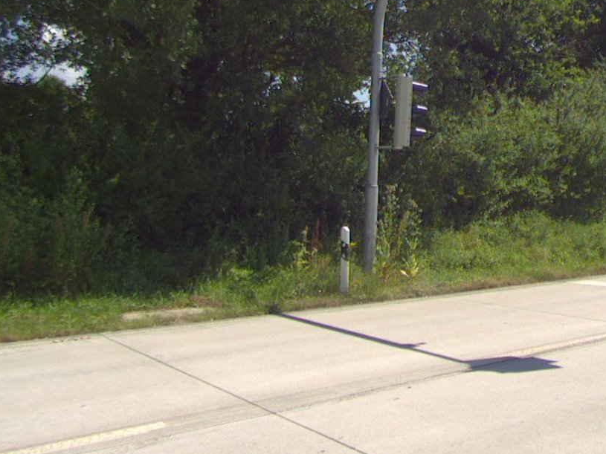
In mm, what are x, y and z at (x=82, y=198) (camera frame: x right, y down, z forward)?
(-3330, -443, 11998)

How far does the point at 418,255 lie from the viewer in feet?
48.7

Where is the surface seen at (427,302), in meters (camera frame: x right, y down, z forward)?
(1.79, 1.04, 10.46)

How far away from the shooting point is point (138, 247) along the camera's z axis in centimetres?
1327

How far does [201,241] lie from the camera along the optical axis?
13751mm

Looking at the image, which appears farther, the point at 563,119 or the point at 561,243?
the point at 563,119

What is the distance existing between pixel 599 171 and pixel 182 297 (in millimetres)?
13162

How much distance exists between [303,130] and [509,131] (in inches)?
191

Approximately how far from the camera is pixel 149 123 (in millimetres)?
13226

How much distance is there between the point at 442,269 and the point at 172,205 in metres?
4.87

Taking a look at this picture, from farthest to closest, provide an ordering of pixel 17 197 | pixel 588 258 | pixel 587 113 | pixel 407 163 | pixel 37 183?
pixel 587 113
pixel 588 258
pixel 407 163
pixel 37 183
pixel 17 197

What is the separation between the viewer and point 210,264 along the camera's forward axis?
12.8m

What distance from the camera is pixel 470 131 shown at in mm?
16972

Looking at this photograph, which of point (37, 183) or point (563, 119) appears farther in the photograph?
point (563, 119)

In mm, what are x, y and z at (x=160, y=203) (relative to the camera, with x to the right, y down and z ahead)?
(-2503, -434, 13900)

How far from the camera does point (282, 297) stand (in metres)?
10.7

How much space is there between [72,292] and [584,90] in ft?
54.4

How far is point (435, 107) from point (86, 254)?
11.0 m

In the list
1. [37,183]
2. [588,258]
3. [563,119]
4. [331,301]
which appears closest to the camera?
[331,301]

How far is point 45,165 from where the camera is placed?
12.4 meters

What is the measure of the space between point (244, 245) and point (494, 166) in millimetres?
7275

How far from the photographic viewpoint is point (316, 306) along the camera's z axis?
33.6 feet

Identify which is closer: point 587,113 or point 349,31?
point 349,31
